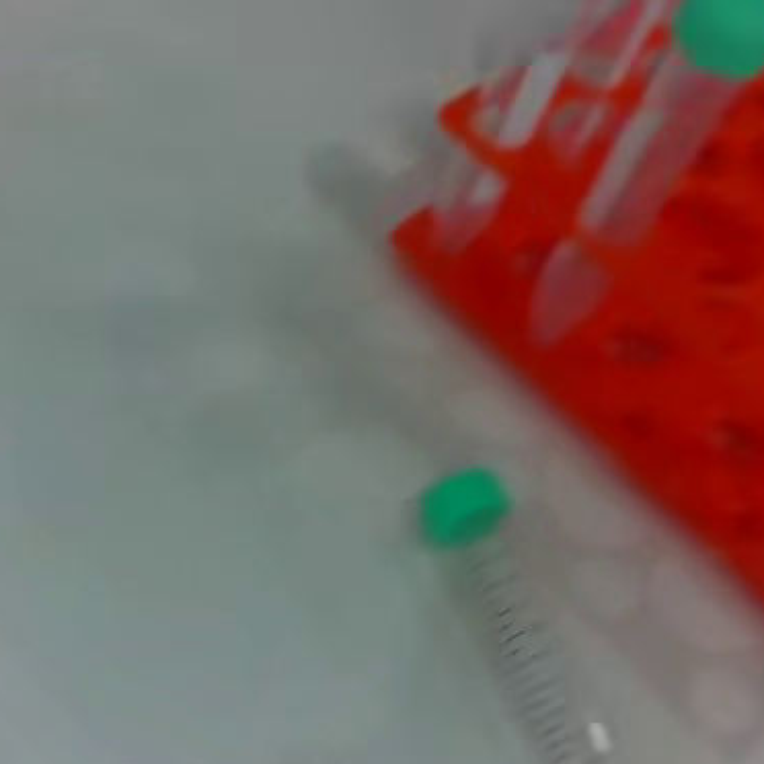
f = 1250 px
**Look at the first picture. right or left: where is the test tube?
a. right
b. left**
a. right

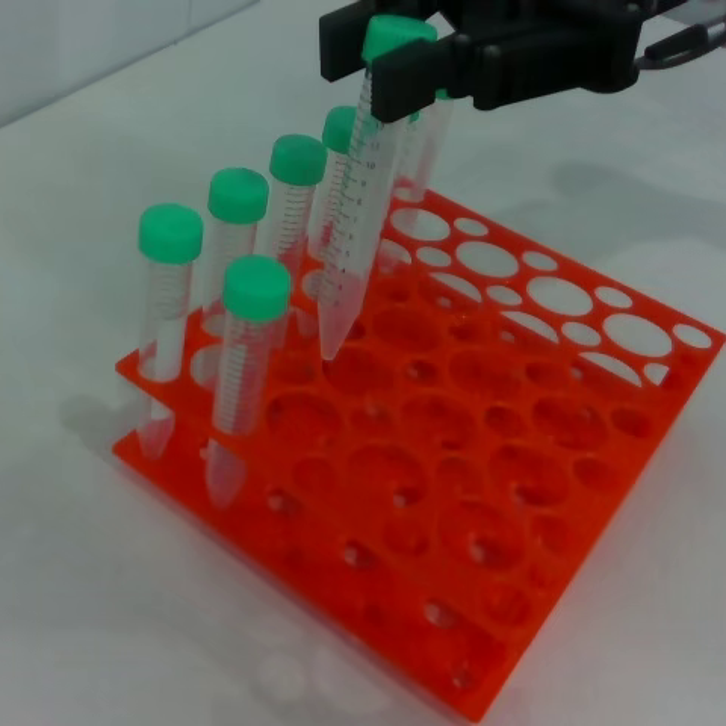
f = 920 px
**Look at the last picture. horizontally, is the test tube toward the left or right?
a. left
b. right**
a. left

